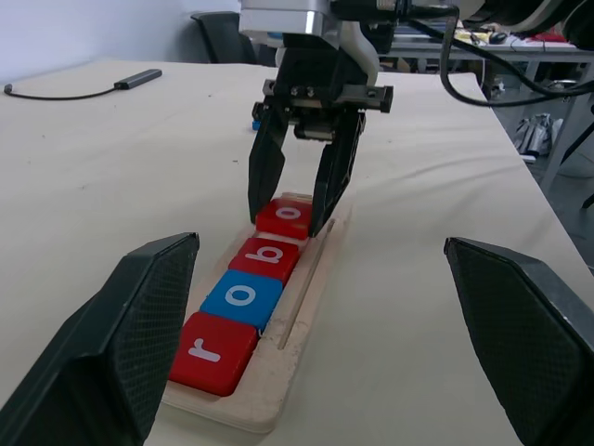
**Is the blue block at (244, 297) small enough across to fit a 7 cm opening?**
yes

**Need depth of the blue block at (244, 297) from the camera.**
18 cm

